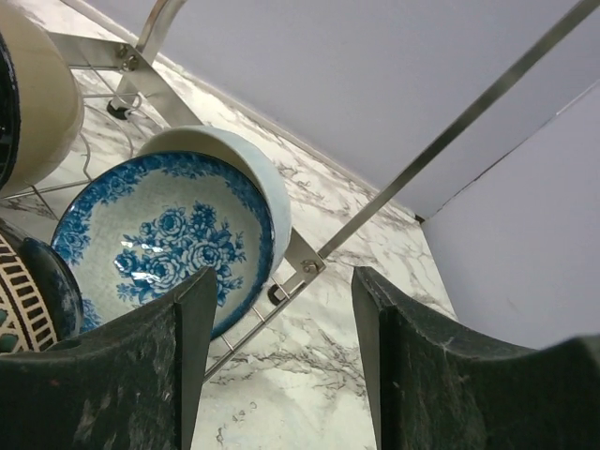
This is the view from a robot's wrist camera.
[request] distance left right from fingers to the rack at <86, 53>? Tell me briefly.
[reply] 0.178m to the left, more or less.
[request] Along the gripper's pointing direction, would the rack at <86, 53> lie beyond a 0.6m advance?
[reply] no
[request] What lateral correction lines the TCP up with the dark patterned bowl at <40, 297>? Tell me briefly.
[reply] That's 0.082m to the left.
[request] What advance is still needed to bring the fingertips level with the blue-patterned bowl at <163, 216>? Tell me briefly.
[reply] That'd be 0.076m.
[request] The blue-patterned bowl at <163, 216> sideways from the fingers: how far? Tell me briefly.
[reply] Something like 0.081m to the left.
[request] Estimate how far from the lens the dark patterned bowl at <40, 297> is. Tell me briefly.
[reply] I'd estimate 0.124m.
